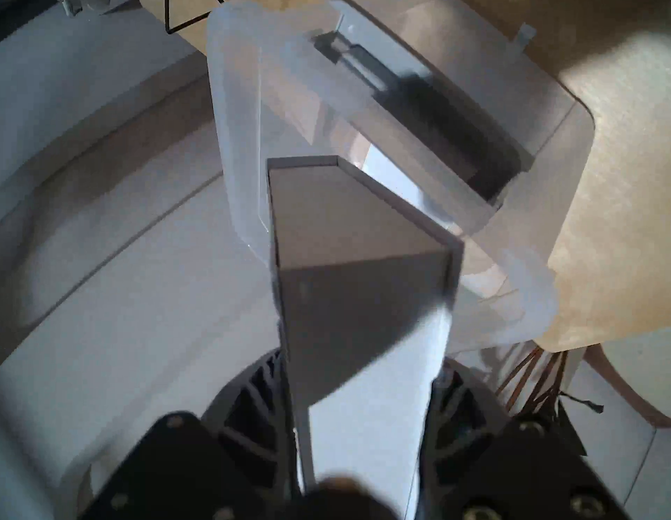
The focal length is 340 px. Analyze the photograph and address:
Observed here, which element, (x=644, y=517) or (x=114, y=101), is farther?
(x=114, y=101)

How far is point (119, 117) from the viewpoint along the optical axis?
175.7cm

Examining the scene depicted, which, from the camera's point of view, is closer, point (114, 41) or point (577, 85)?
point (577, 85)

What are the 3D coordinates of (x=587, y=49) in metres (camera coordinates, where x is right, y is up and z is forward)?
(0.212, 0.181, 0.239)

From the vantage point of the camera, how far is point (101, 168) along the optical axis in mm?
1709

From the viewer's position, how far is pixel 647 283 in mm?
330

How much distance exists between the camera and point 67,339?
1.205 meters

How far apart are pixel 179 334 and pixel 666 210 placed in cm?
139.9

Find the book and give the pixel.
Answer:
(356,266)

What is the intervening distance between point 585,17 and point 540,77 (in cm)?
6.4

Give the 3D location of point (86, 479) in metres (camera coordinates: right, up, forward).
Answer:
(-1.007, -0.866, 1.166)

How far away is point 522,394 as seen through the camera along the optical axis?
1214 mm

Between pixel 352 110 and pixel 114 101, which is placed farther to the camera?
pixel 114 101

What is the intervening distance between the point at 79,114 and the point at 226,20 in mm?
1971

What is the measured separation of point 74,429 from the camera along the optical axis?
109.0 centimetres

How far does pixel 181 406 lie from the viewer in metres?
1.324

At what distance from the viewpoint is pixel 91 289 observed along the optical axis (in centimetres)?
128.6

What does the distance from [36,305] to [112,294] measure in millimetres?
519
